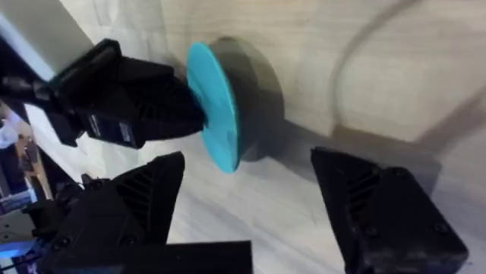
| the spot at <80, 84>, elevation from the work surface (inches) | 3.8 |
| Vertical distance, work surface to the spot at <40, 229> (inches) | 5.0 |
